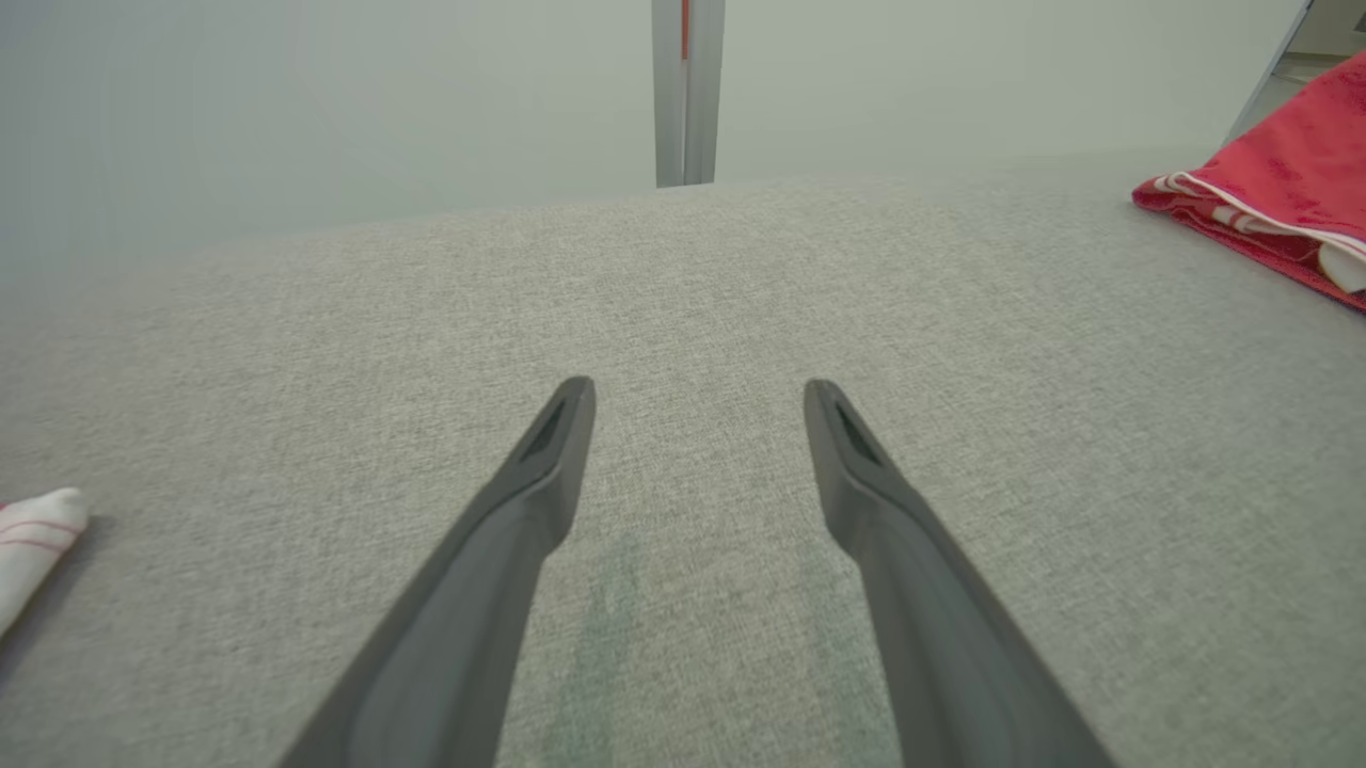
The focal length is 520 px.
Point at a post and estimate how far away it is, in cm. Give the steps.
Pixel: (698, 96)
Edge pixels: (653, 93), (718, 93)
Size in pixels = 718 − 653 = 65 px
True size ≈ 7.5 cm
Depth = focal length × true size / size in pixels = 520 × 7.5 / 65 = 60.0 cm
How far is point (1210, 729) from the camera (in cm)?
10.5
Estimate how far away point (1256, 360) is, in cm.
19.3
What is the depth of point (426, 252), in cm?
25.7
